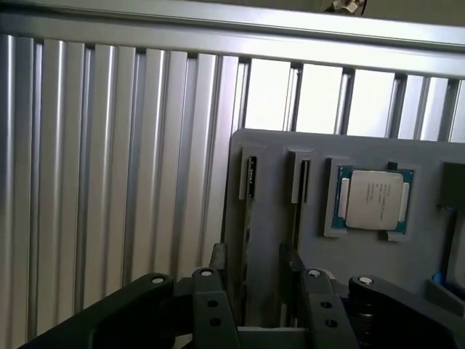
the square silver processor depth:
203 millimeters
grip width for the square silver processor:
38 millimeters
